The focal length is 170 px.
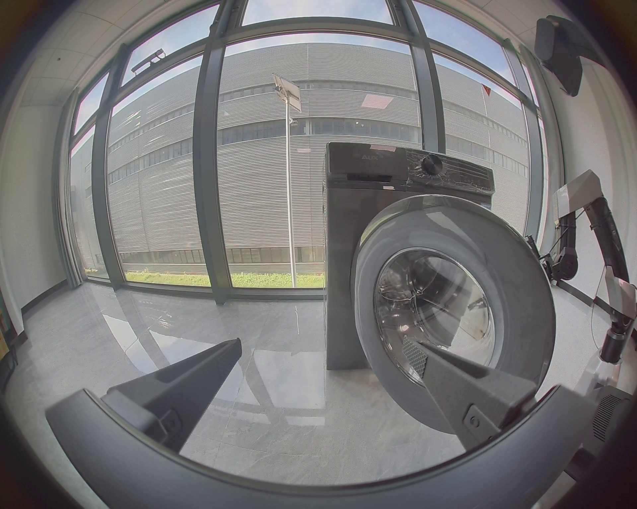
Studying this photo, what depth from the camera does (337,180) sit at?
411 millimetres

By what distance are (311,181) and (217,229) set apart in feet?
2.268

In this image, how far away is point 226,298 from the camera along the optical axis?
1.152 meters

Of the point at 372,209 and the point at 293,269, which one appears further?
the point at 293,269

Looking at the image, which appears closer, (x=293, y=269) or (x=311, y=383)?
(x=311, y=383)

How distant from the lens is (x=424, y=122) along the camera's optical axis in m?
0.852

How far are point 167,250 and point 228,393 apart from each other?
121.8 cm

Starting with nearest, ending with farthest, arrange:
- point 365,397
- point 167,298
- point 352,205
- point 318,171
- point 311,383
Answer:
1. point 352,205
2. point 365,397
3. point 311,383
4. point 318,171
5. point 167,298

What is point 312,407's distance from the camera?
1.605ft

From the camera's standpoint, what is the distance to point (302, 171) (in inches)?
38.84

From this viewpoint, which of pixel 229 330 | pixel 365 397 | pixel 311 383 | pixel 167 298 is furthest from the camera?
pixel 167 298

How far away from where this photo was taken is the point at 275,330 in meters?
0.892

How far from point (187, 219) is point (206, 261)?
37.6 cm

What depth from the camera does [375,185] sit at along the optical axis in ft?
1.347

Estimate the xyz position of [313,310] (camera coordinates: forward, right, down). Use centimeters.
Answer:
(107.1, -3.2, 35.9)

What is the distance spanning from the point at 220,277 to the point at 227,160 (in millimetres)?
781

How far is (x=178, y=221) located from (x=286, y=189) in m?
0.863

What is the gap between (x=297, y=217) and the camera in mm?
1075

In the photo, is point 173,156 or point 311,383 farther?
point 173,156

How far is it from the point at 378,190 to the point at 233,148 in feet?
3.324

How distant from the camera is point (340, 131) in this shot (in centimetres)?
90.6

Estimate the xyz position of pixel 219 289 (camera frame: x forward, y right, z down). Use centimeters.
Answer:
(107.2, -67.6, 23.8)

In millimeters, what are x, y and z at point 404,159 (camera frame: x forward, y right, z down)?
(389, 227, -249)
